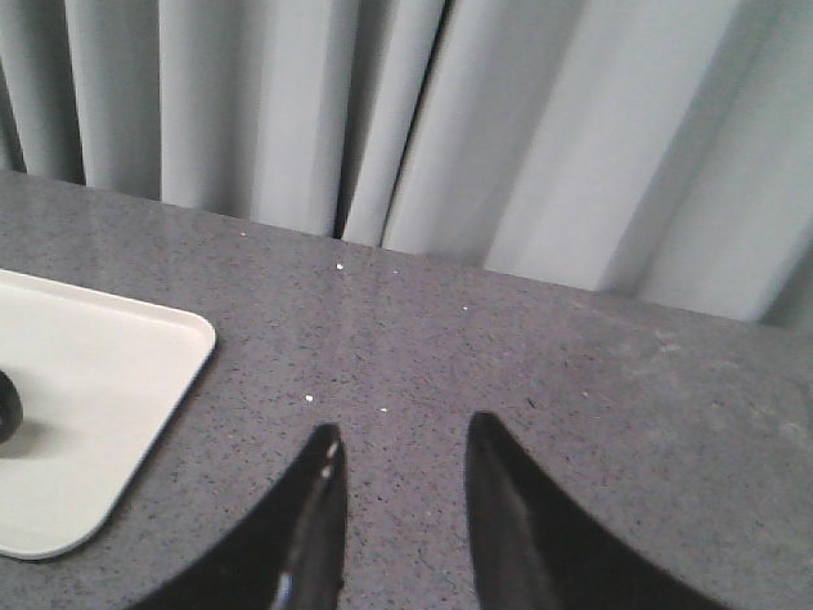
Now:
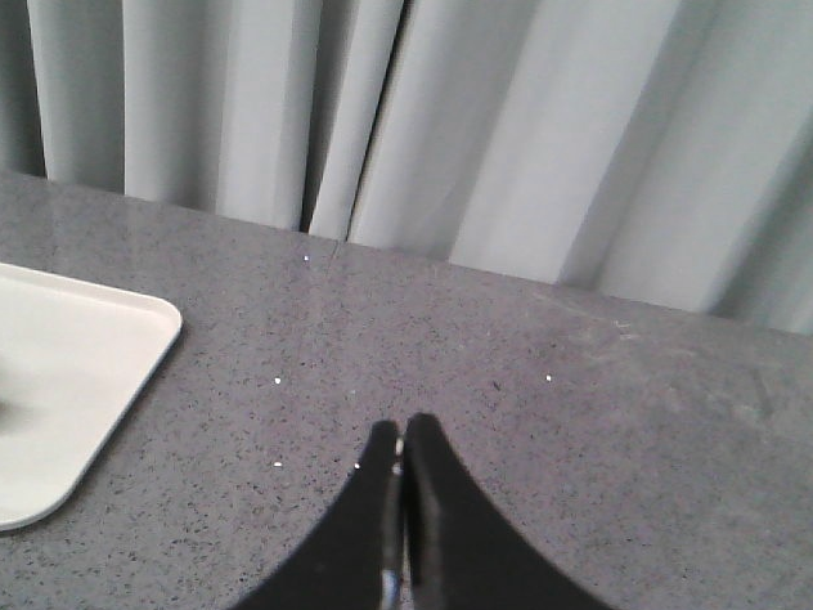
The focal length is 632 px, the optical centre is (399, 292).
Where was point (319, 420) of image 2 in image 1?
[350, 440]
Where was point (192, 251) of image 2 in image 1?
[226, 261]
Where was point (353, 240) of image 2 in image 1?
[386, 246]
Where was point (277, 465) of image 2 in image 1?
hidden
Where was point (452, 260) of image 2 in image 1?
[487, 267]
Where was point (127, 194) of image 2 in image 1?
[165, 202]
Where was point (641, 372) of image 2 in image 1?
[683, 387]
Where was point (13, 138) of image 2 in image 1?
[52, 146]
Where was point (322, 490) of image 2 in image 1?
[352, 516]
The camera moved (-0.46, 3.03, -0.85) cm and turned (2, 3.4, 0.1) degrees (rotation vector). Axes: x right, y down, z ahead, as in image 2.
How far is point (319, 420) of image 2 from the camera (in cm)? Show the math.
In image 1: (350, 440)
Lens distortion: small
With the camera's turn undone = (350, 440) rotated by (-2, -3.4, -0.1) degrees = (312, 465)
Disparity in y = 465 - 420 = 45 px
Pixels from centre = 465 - 292 = 173 px
Depth = (focal length * move down - pixels from centre * move ahead) / disparity = (632 * 3.03 - 173 * (-0.85)) / 45 = (1914.96 - (-147.05)) / 45 = 2062.01 / 45 = 45.8 cm
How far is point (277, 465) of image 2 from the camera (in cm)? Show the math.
In image 1: hidden, so can't triangulate
Depth ≈ 42.3 cm
